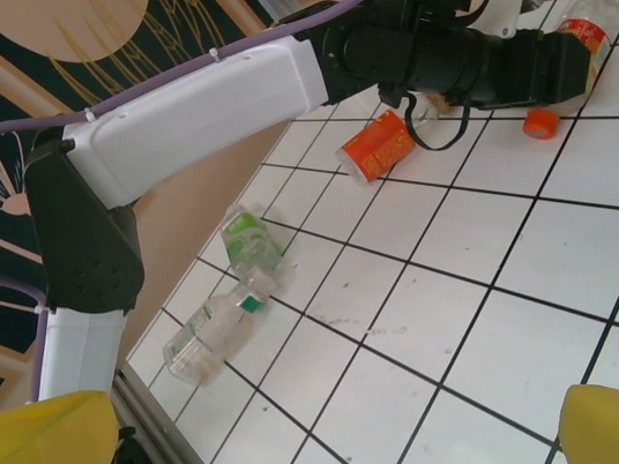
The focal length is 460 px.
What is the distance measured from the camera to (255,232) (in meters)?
0.609

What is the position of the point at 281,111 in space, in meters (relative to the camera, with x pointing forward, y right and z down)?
(0.329, -0.020, -0.086)

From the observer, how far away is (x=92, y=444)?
8.6 cm

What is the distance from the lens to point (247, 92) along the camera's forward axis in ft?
1.034

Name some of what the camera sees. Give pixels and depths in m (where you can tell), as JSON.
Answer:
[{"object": "green-label bottle", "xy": [244, 240], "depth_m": 0.605}, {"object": "clear bottle", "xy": [217, 330]}]

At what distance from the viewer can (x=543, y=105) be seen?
1.310ft

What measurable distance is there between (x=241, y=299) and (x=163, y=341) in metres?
0.210

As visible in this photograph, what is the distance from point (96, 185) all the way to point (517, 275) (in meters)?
0.344

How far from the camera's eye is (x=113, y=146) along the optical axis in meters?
0.303

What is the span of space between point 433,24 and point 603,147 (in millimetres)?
206

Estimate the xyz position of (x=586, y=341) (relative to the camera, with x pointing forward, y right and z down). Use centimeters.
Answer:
(33.0, 20.8, 8.2)

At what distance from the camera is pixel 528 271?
0.390 m

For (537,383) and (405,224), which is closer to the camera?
(537,383)

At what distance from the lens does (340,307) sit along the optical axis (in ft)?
1.664

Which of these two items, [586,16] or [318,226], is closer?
[586,16]

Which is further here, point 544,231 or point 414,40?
point 544,231

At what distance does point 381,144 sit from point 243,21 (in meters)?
0.461

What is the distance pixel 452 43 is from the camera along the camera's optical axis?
0.352 meters
